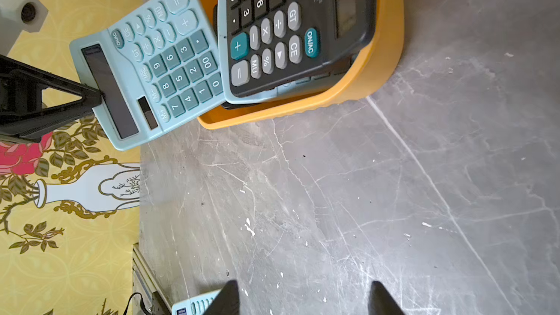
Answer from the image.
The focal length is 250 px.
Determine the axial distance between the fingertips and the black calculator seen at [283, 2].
5.8 inches.
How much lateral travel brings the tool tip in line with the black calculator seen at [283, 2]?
0.5 inches left.
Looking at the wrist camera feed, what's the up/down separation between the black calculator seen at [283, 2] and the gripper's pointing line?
3.8 inches up.
